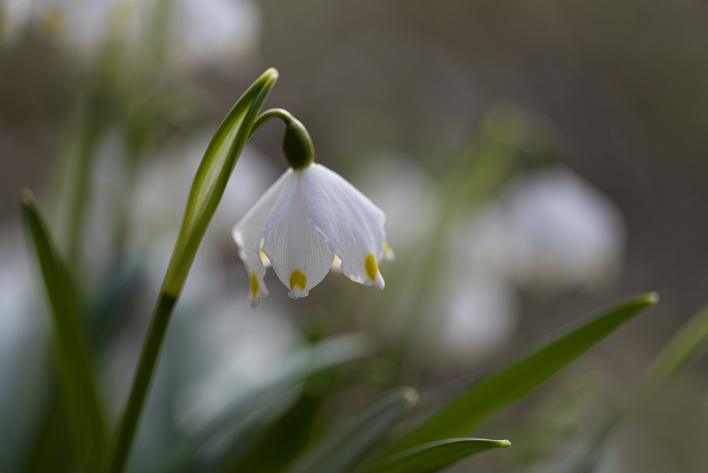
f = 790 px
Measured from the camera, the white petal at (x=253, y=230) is 0.12 m away.
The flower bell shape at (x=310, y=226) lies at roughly 0.11 m from the camera.
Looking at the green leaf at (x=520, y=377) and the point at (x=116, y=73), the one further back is the point at (x=116, y=73).
